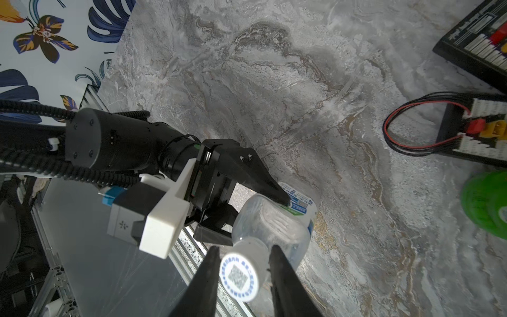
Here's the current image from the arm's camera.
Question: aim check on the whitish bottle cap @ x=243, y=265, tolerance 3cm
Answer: yes

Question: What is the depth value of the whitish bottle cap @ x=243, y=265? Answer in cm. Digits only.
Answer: 10.5

